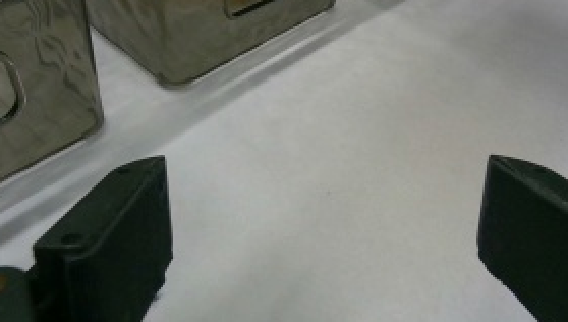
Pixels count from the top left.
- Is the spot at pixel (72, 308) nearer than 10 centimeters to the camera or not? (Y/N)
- Y
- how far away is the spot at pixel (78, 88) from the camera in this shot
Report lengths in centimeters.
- Somewhere near 18.0 centimeters.
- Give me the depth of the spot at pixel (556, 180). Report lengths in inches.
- 3.3 inches or so.
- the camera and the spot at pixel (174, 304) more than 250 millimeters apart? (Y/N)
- N
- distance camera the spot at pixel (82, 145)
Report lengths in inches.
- 7.8 inches or so.
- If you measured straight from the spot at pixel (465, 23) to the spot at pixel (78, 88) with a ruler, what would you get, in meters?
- Somewhere around 0.280 meters.
